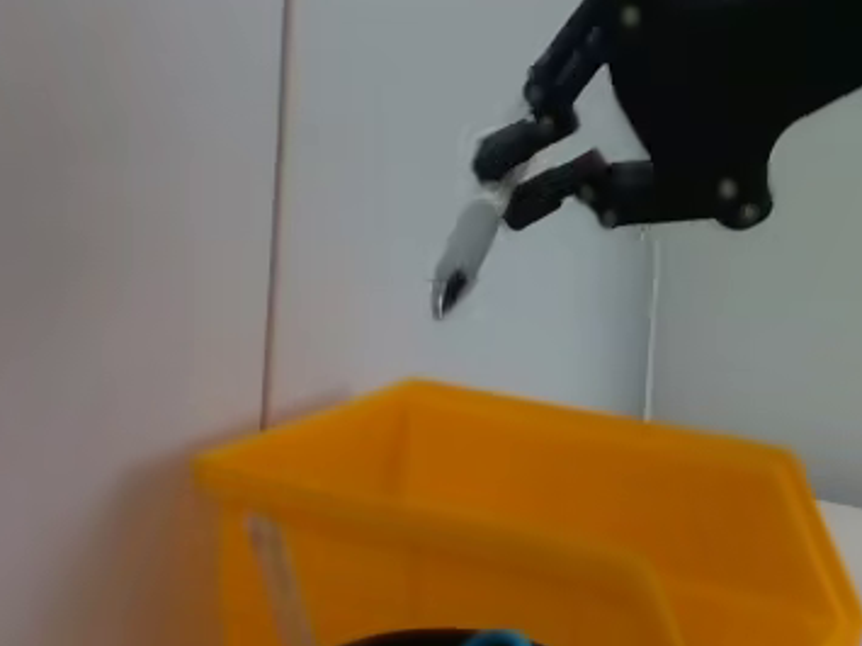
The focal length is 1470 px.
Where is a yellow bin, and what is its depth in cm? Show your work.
Location: (690, 547)
Endpoints: (222, 544), (831, 544)
Apparent size = 831 - 222 = 609 px
Actual size ≈ 22.8 cm
Depth = focal length · actual size / apparent size = 1470 · 22.8 / 609 = 55.0 cm
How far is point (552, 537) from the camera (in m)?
0.477
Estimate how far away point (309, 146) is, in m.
0.620
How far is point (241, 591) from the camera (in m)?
0.536
